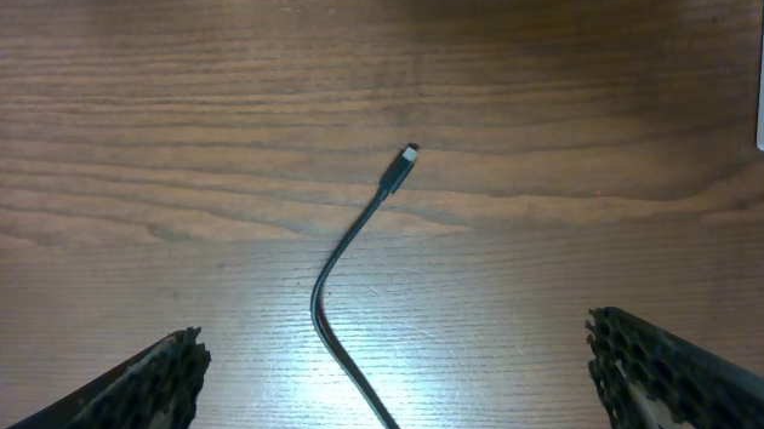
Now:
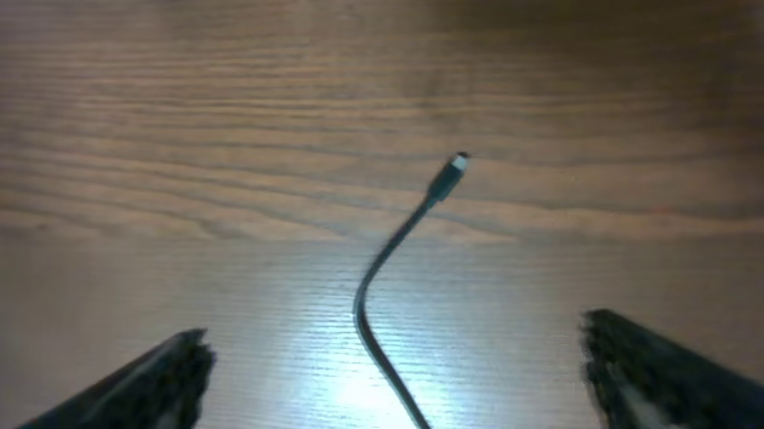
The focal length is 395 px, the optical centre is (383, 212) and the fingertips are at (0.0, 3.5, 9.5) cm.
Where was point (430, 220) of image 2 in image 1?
[383, 213]
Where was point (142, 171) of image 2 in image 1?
[79, 175]
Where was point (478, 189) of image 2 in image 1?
[429, 180]
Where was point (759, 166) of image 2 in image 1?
[688, 149]
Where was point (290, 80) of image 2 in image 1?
[234, 75]
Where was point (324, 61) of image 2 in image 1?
[268, 54]
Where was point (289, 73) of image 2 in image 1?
[232, 68]
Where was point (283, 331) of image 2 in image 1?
[239, 333]
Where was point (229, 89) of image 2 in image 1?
[170, 85]
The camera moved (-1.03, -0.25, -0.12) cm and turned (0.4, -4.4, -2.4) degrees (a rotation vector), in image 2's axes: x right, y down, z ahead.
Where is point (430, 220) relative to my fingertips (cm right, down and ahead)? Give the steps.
Match in image 1: (383, 213)
Lens distortion: small
With the camera's turn undone = (383, 213) rotated by (-0.4, 4.4, 2.4) degrees = (413, 216)
Shift in x = 413 − 430 = -17 px
Pixels from centre = 413 − 383 = 30 px
Depth = (focal length × move right − pixels from centre × move ahead) / shift = (395 × (-1.03) − 30 × (-0.12)) / (-17) = (-406.85 − (-3.6)) / (-17) = -403.25 / (-17) = 23.7 cm
Right of the camera = (x − centre x) × depth / focal length = (430 − 383) × 23.7 / 395 = 2.8 cm
Down from the camera = (y − centre y) × depth / focal length = (220 − 212) × 23.7 / 395 = 0.5 cm
Offset = (right, down, depth) − fingertips = (2.8, 0.5, 23.7) − (0.0, 3.5, 9.5) = (2.8, -3.0, 14.2) cm
Between the fingers? no
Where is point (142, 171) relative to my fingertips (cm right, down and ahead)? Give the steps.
Match in image 1: (79, 175)
Lens distortion: small
With the camera's turn undone = (79, 175) rotated by (-0.4, 4.4, 2.4) degrees = (126, 168)
Shift in x = 126 − 142 = -16 px
Pixels from centre = 126 − 383 = -257 px
Depth = (focal length × move right − pixels from centre × move ahead) / shift = (395 × (-1.03) − (-257) × (-0.12)) / (-16) = (-406.85 − 30.84) / (-16) = -437.69 / (-16) = 27.4 cm
Right of the camera ≈ -16.9 cm
Down from the camera ≈ -2.9 cm
Offset = (right, down, depth) − fingertips = (-16.9, -2.9, 27.4) − (0.0, 3.5, 9.5) = (-16.9, -6.4, 17.9) cm
Between the fingers? no
